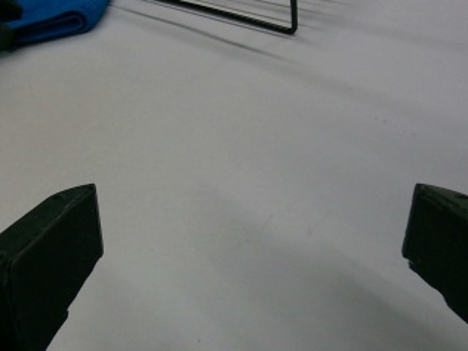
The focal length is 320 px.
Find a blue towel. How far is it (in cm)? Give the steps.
Pixel: (59, 15)
Edges: (12, 21), (98, 21)
Span in pixels = 98 - 12 = 86 px
True span ≈ 8.4 cm
Distance = focal length × true span / span in pixels = 320 × 8.4 / 86 = 31.3 cm
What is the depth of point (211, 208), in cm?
15.8
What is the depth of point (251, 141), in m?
0.178
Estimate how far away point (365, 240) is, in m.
0.133
